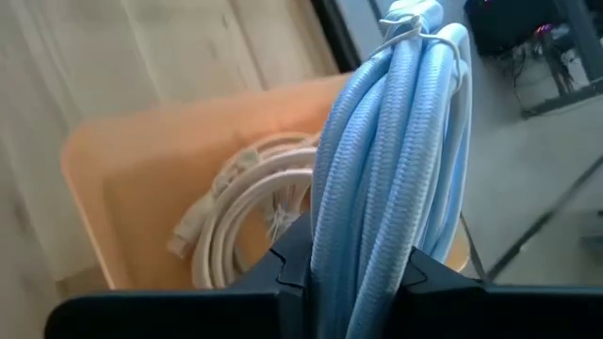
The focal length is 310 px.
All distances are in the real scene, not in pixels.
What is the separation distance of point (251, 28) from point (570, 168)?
3533 millimetres

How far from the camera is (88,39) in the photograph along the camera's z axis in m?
0.213

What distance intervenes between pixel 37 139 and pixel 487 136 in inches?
97.77

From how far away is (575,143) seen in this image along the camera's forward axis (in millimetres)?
2944

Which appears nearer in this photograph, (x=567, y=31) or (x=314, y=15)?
(x=314, y=15)

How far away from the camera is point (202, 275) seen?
7.61 inches

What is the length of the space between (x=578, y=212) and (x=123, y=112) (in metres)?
3.576

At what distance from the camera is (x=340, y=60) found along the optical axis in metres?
0.331

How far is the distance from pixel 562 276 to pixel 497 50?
5.896 feet

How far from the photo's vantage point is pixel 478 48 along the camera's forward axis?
91.59 inches

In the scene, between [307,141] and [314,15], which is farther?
[314,15]

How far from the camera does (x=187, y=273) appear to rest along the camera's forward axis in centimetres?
21.3

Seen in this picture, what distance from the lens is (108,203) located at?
19.9 centimetres

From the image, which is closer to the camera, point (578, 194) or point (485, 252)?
point (485, 252)

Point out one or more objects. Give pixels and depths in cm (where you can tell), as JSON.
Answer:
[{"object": "orange plastic tray", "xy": [141, 179], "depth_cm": 21.1}, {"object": "white cable", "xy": [251, 203]}]

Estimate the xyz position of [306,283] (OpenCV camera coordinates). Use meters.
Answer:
(0.000, 0.023, 0.062)

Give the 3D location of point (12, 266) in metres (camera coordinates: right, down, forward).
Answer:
(-0.165, 0.053, 0.170)

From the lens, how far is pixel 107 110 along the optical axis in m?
0.210
